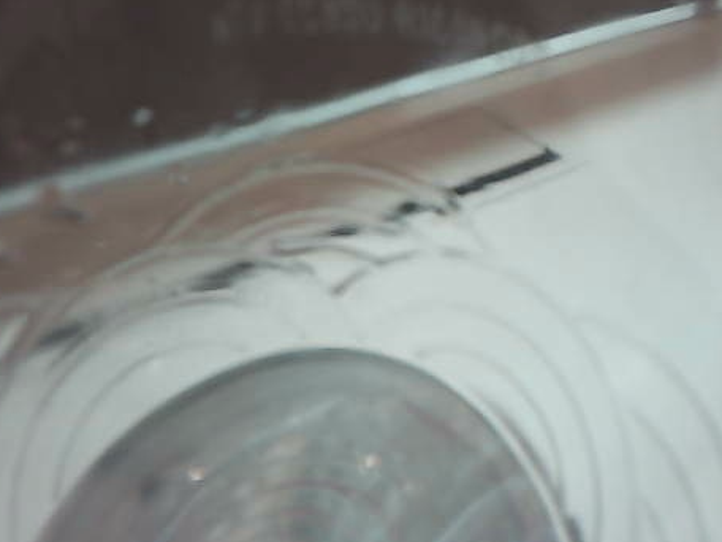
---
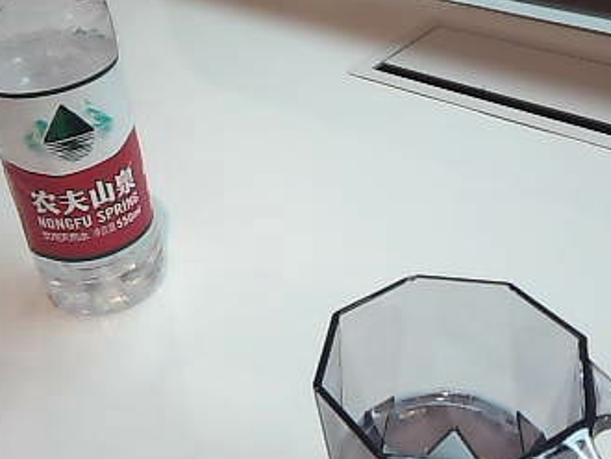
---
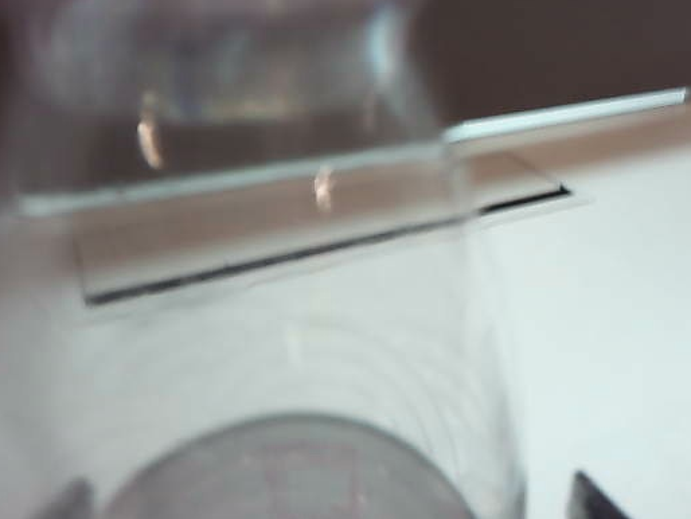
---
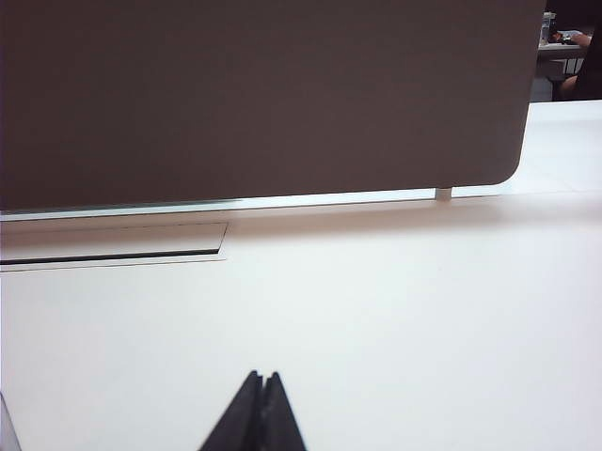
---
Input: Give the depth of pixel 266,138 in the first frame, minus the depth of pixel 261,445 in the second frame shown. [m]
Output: 0.157 metres
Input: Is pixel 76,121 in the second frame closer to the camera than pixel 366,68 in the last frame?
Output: yes
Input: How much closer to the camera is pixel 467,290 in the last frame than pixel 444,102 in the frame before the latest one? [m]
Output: 0.128 metres
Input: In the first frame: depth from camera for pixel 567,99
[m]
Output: ~0.550 metres
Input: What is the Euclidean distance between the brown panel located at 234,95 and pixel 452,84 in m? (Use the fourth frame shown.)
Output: ~0.286 metres
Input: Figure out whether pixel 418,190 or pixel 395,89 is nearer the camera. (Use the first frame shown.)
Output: pixel 418,190
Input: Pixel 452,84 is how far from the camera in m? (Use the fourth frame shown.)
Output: ~0.562 metres
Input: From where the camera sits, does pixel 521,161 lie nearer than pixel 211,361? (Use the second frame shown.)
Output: no
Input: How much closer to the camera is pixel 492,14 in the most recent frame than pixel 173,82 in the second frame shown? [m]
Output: 0.121 metres
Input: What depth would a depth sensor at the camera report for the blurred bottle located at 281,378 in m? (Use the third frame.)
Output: ~0.318 metres
